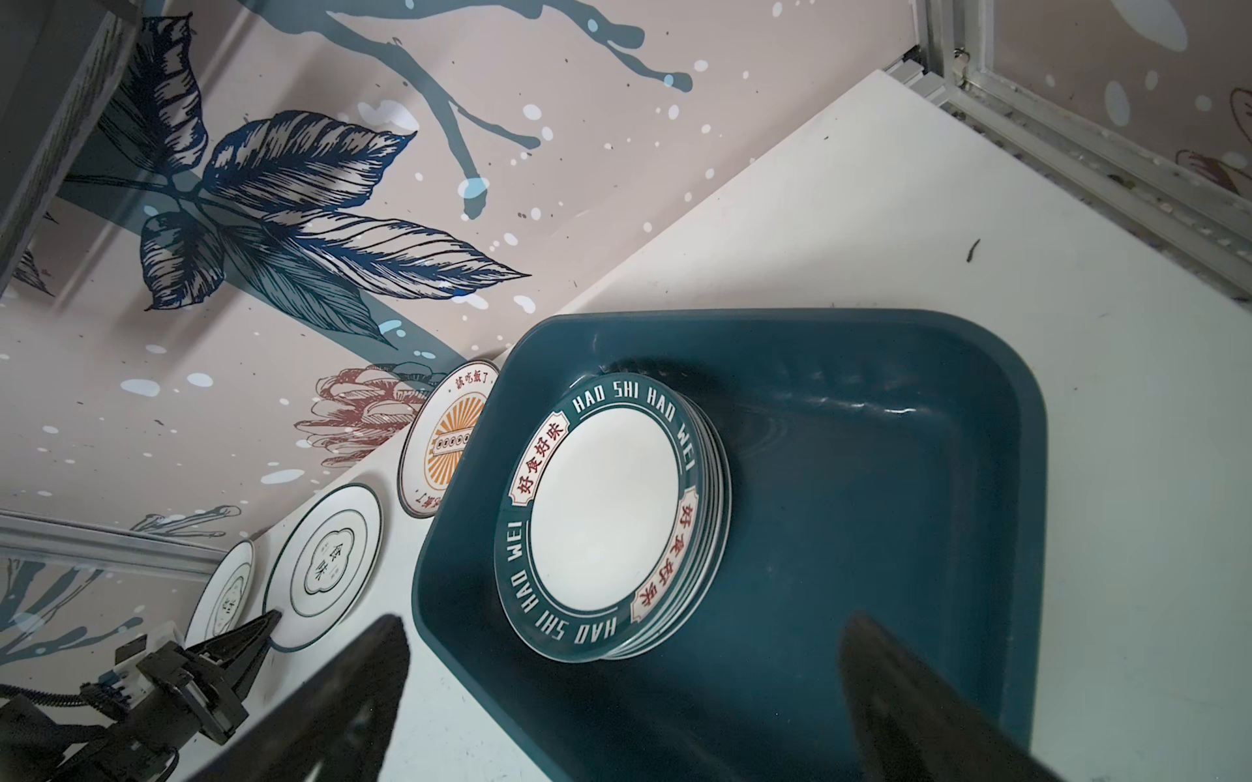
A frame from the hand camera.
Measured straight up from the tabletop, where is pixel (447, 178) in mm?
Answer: 166 mm.
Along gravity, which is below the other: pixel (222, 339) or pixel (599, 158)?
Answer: Pixel (599, 158).
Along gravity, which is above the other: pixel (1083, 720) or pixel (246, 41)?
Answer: Pixel (246, 41).
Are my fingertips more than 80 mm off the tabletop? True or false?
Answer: True.
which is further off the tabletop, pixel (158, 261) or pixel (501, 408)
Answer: Pixel (158, 261).
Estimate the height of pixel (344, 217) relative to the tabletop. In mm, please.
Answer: 203 mm.
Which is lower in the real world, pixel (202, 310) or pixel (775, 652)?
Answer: Pixel (775, 652).
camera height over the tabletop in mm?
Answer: 276 mm.
